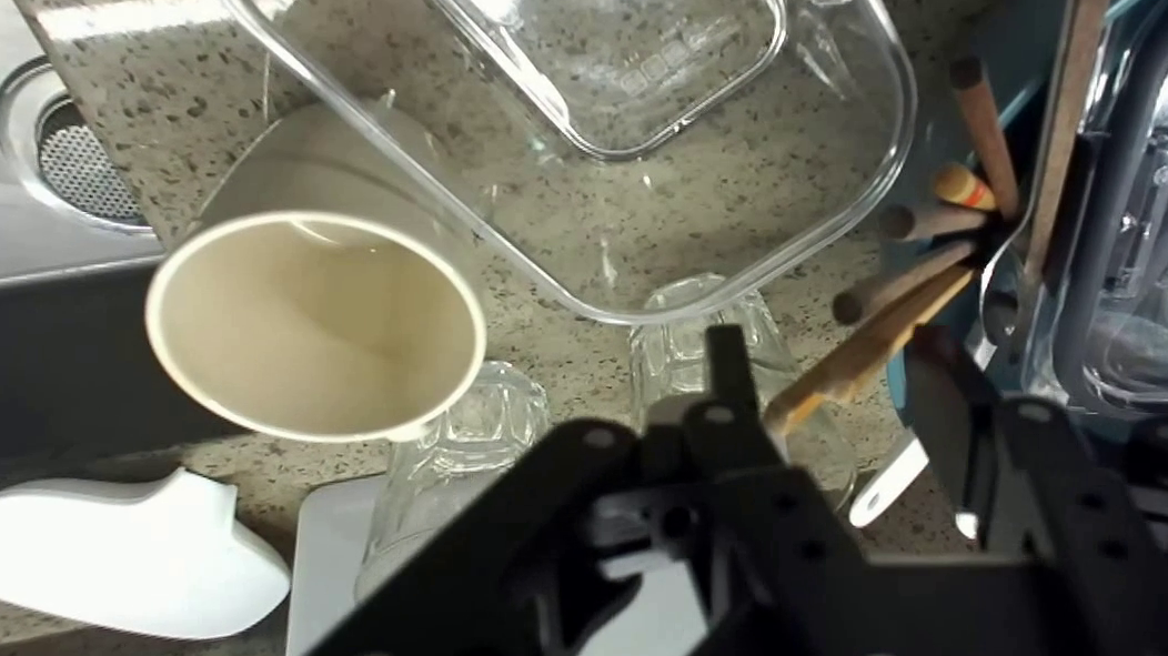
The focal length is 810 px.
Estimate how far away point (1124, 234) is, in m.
0.283
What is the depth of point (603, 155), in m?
0.326
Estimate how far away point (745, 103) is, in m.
0.323
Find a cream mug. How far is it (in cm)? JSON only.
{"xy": [315, 326], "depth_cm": 28.9}
